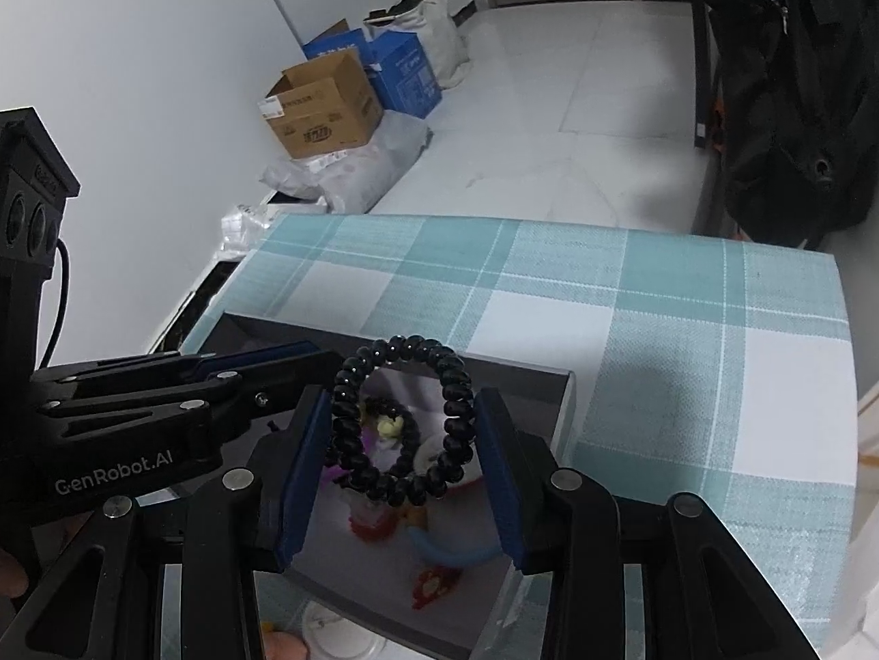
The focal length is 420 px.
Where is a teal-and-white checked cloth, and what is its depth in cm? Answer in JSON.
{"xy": [707, 355], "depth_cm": 16.0}
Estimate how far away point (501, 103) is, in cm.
122.3
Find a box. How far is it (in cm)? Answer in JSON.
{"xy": [324, 105], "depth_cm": 98.7}
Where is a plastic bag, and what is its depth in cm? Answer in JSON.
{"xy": [351, 179], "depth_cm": 101.8}
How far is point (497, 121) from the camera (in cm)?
115.6
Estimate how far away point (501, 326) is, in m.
0.222
